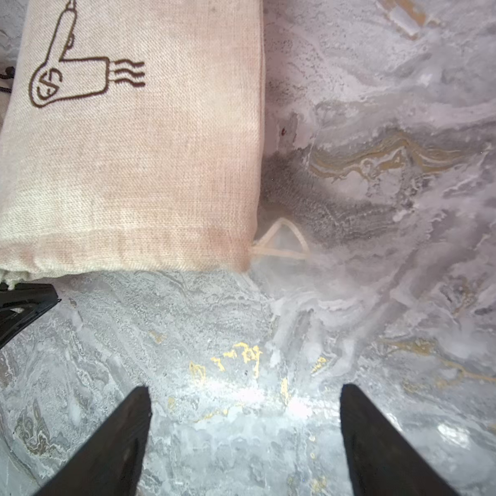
Operator: In the tool frame, where vertically is the pouch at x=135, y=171 compared with the gripper's line of pointing? Answer in a sentence.
Robot: Relative to where the jaws point in the wrist view, the pouch is 5.4 cm up.
Operator: Looking down from my wrist, is the pouch off to my left?
Robot: yes
Operator: Is the pouch beyond where the jaws end up after a 4 cm advance along their pointing direction?
Robot: yes
